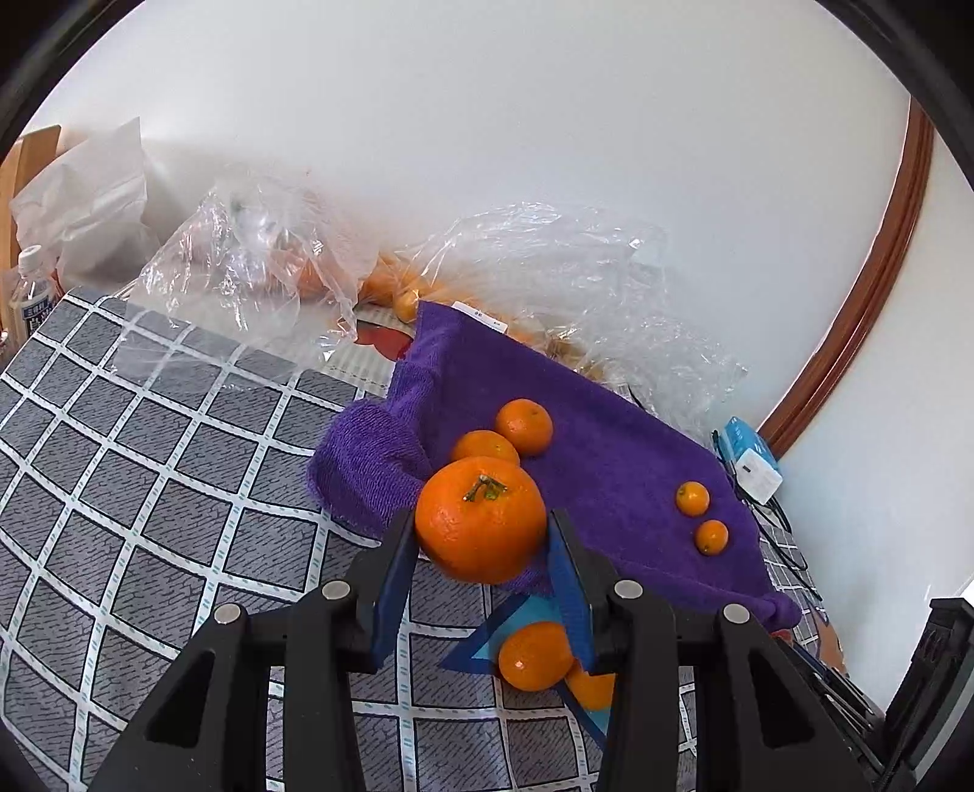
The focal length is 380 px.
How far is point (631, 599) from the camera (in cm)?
7.1
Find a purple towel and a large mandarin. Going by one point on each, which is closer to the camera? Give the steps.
Purple towel: at (585, 439), depth ≈ 32.2 cm
Large mandarin: at (481, 518), depth ≈ 10.0 cm
Comparison: 10.0 < 32.2
Closer to the camera: large mandarin
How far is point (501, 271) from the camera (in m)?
0.367
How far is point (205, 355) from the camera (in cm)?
17.8
